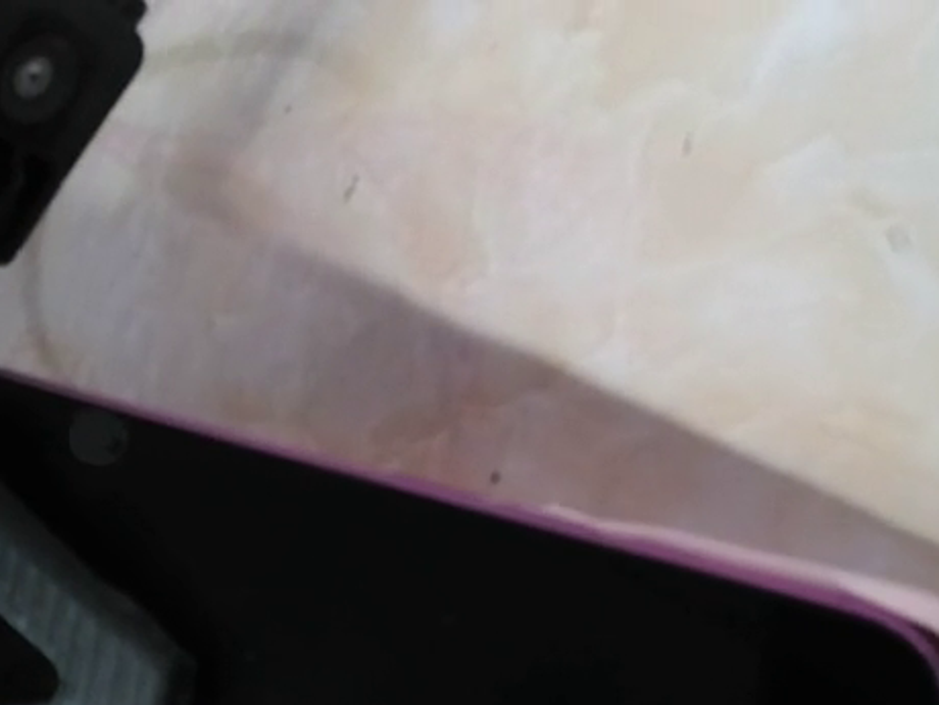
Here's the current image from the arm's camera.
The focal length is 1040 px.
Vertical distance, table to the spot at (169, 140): 0.0 inches
